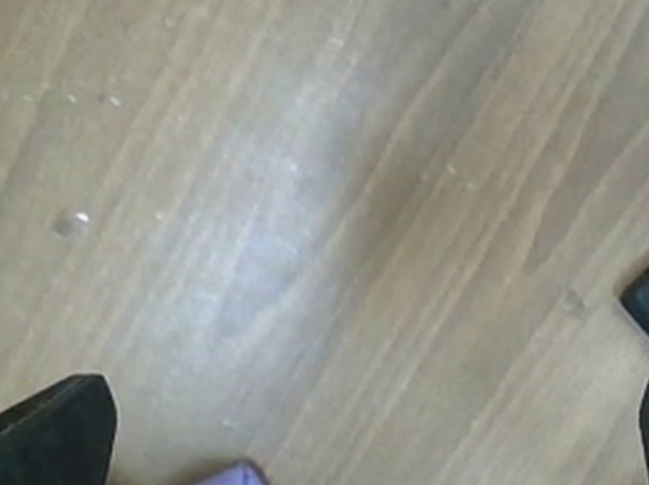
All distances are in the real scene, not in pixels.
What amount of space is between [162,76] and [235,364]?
89mm

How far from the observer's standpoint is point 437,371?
11.31 inches

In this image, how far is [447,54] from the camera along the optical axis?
273 millimetres

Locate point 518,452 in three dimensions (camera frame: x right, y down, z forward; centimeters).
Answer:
(6.0, 6.5, 28.8)

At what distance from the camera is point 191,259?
0.293 meters

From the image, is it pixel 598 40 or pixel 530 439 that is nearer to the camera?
pixel 598 40

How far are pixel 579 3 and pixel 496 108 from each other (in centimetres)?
3.7

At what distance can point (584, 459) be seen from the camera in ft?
0.936

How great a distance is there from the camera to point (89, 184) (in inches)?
11.56

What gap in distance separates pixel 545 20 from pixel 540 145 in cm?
3.5

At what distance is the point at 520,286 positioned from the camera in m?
0.280

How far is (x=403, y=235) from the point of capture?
28.3 centimetres

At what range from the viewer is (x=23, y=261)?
300mm

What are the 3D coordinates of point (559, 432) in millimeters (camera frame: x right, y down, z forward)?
(72, 58, 285)

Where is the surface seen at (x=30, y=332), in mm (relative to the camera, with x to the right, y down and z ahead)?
(-90, 28, 304)

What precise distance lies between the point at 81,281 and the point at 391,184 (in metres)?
0.099

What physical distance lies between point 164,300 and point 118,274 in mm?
16

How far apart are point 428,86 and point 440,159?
0.021m

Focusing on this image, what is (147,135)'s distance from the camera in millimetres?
289
